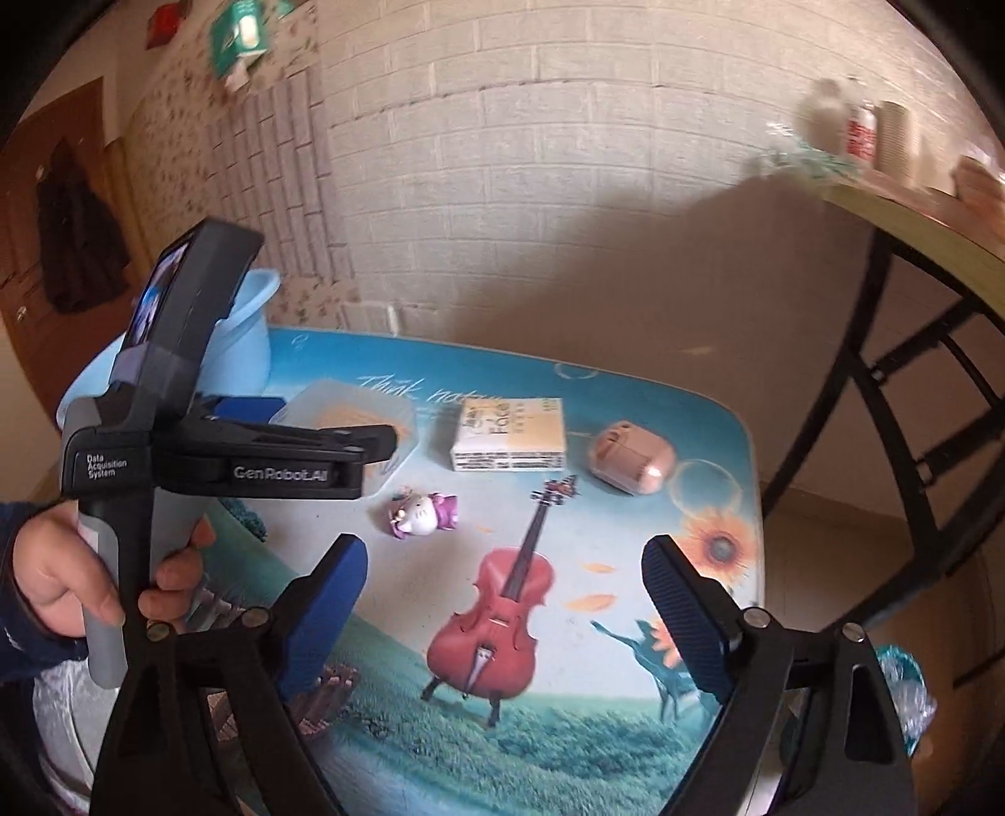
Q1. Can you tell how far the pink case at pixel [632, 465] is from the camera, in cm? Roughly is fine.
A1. Somewhere near 19 centimeters.

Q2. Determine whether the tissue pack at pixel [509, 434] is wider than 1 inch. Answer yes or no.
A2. Yes

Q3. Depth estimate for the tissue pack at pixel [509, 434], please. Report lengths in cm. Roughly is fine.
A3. Somewhere near 22 centimeters.

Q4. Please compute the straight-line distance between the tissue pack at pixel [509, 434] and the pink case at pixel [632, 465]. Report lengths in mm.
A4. The distance is about 70 millimeters.

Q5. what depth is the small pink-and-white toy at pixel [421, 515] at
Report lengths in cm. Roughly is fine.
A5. Roughly 18 centimeters from the viewpoint.

